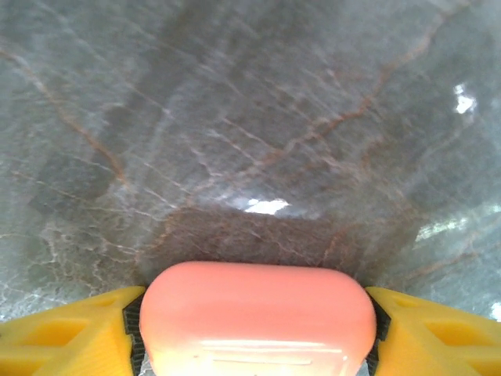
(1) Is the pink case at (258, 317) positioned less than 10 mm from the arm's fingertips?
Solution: no
